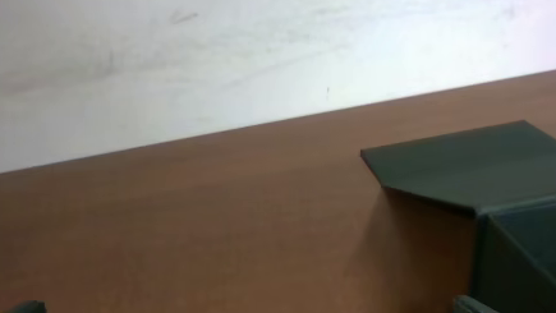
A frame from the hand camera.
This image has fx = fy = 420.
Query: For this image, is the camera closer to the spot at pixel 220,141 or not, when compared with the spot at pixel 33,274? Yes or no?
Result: No.
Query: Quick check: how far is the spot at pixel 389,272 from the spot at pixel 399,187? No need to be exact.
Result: 12 cm or so.
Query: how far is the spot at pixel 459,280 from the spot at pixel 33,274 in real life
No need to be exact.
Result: Around 38 cm, point to point.
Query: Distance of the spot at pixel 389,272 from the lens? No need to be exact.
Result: Depth: 33 cm.
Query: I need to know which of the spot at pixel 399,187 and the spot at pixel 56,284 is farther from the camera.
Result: That's the spot at pixel 399,187.
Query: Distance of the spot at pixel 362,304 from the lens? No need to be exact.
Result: Its depth is about 31 cm.
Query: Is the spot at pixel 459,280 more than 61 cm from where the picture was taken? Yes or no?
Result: No.
